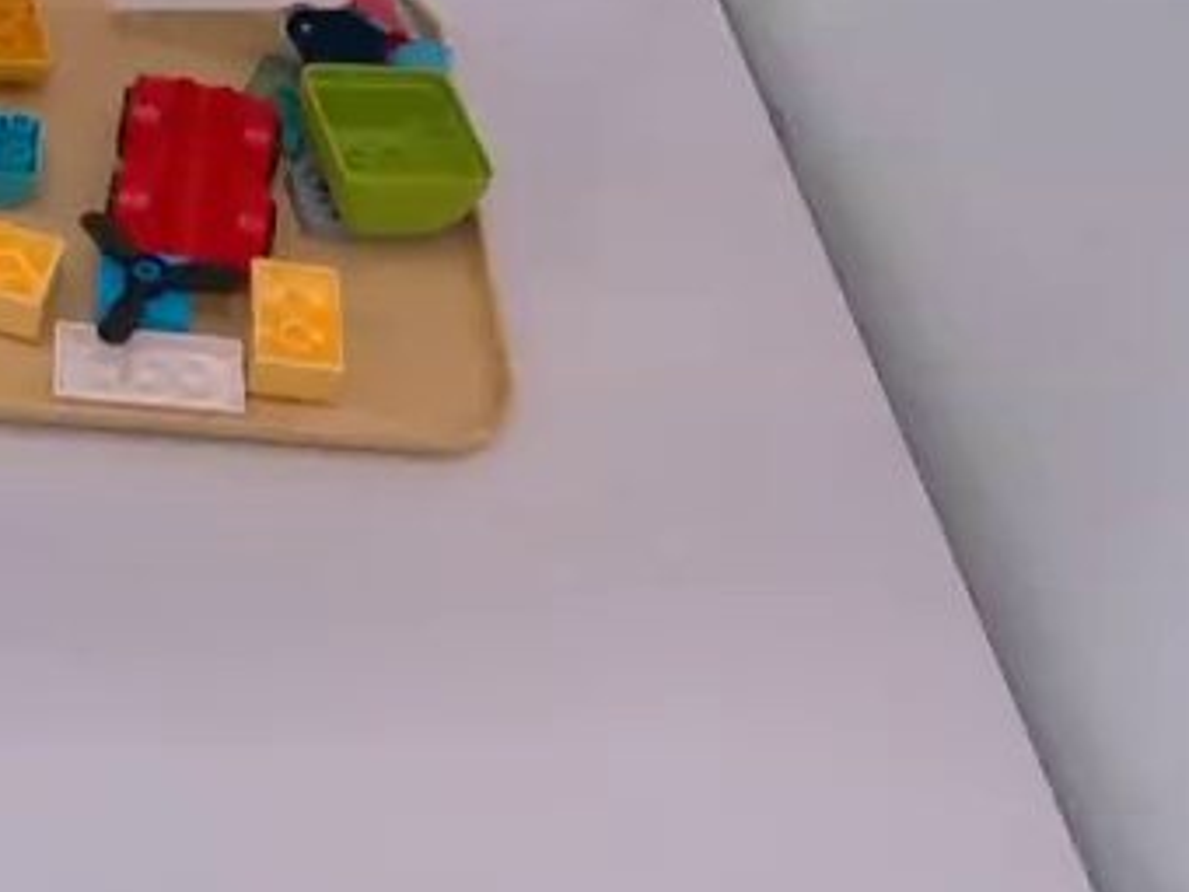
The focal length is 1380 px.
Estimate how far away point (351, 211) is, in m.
0.524
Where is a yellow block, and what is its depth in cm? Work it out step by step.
Pixel: (295, 355)
Edges: (253, 330), (340, 330)
Size in pixels = 340 - 253 = 87 px
True size ≈ 3.1 cm
Depth = focal length × true size / size in pixels = 1380 × 3.1 / 87 = 49.2 cm
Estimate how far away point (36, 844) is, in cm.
38.3
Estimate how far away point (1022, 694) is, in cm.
54.9
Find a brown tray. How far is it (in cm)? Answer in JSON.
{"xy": [428, 365], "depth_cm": 52.5}
